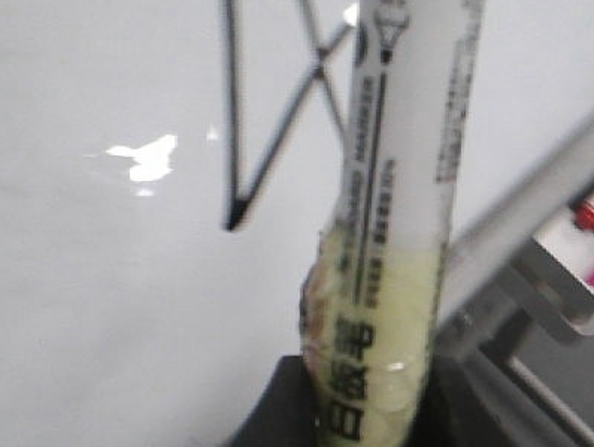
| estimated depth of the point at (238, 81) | 196 mm |
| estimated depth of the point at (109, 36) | 180 mm |
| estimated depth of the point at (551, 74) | 260 mm |
